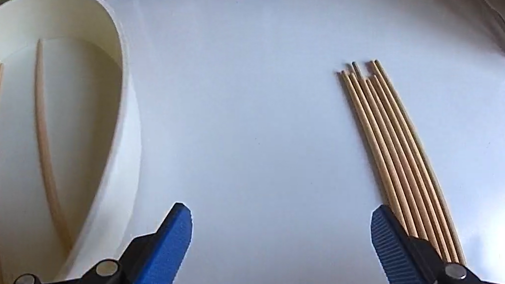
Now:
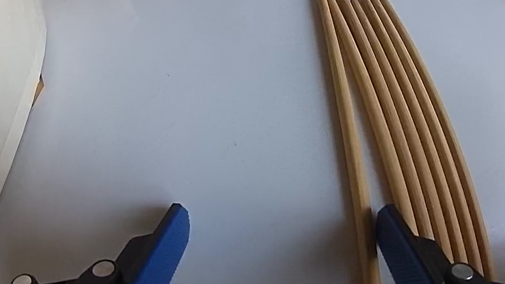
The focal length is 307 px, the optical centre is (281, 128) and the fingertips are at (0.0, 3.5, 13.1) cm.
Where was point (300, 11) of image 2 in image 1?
[323, 82]
